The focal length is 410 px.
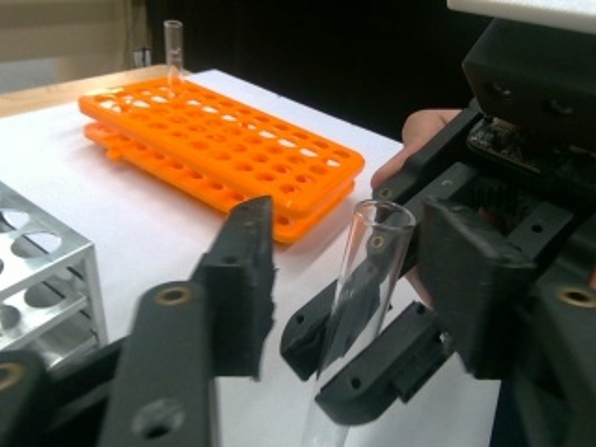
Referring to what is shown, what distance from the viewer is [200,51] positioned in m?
1.43

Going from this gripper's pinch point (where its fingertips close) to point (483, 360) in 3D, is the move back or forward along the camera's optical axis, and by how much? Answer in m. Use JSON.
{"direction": "back", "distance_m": 0.038}

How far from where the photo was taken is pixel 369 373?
4.16 inches

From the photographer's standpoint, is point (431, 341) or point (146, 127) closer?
point (431, 341)

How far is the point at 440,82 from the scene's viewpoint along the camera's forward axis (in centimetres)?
100.3

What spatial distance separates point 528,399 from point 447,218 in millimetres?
38

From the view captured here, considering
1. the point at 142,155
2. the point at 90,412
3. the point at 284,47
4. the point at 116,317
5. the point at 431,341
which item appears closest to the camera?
the point at 90,412

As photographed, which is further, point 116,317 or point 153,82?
point 153,82

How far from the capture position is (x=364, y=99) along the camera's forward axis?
114.6 cm

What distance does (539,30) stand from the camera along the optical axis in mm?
109

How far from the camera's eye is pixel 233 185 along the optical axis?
1.004 feet

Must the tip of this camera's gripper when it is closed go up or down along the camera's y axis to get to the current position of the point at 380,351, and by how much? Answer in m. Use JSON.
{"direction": "down", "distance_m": 0.032}

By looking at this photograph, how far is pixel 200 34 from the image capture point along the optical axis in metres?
1.40

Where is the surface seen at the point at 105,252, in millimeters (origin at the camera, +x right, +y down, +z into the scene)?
(-135, 20, 286)

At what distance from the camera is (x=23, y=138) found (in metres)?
0.39

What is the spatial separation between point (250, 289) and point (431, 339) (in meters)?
0.06

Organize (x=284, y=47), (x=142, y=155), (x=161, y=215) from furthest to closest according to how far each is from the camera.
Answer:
(x=284, y=47) → (x=142, y=155) → (x=161, y=215)

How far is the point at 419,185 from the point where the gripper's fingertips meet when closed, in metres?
0.05

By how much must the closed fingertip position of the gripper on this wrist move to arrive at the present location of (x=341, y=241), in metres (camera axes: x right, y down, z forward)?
(0.025, 0.013, 0.232)

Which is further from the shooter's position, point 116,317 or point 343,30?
point 343,30

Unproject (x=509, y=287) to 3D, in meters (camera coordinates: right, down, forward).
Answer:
(0.037, 0.011, 0.069)

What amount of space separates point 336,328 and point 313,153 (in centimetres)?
26.7

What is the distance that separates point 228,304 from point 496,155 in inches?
4.21

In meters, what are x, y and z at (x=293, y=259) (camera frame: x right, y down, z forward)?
(-0.003, 0.028, 0.314)

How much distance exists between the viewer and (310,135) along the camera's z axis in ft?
1.26

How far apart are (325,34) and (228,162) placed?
0.97 meters

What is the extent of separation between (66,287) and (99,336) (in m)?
0.04
